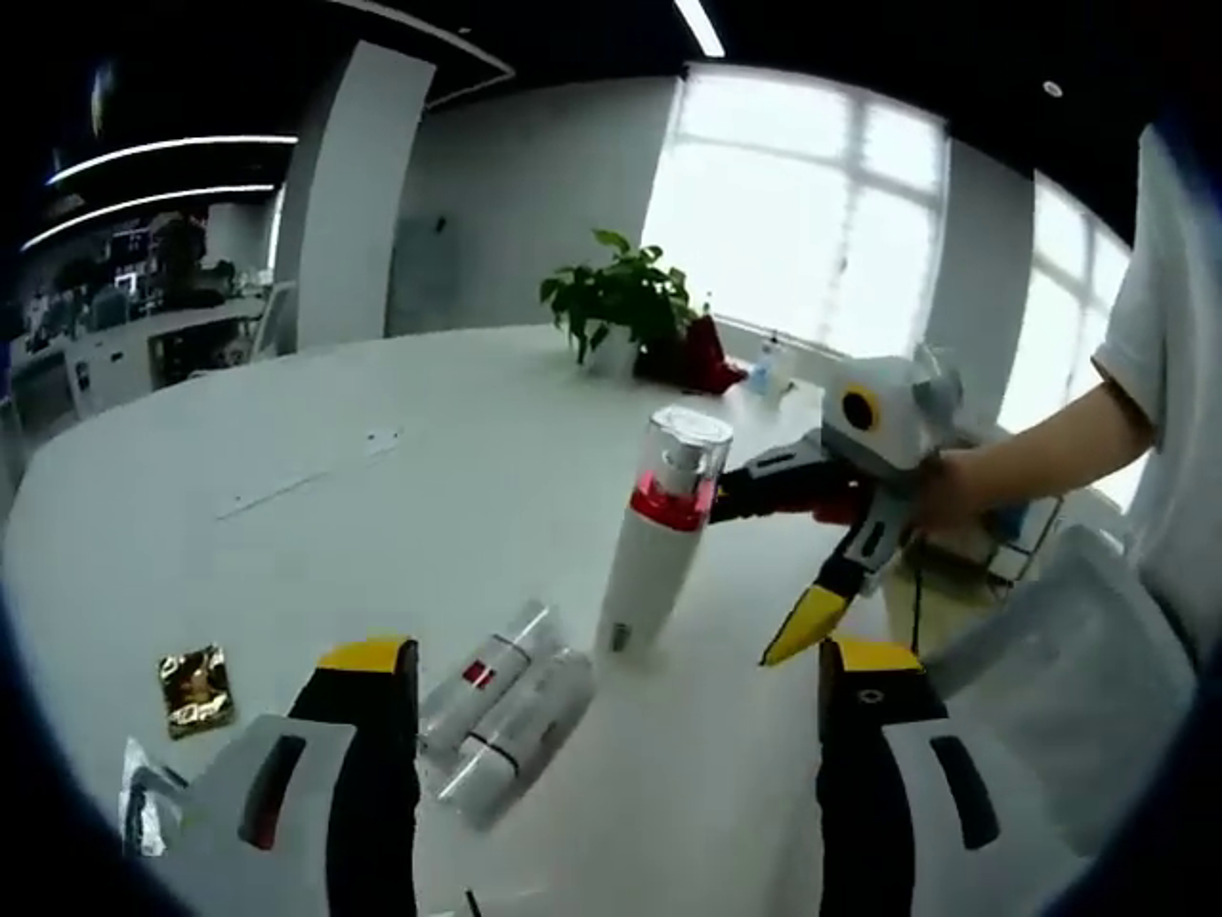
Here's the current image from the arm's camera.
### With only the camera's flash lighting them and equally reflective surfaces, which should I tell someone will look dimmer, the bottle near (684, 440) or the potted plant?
The potted plant

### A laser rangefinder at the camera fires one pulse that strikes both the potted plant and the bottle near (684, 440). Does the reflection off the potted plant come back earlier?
No

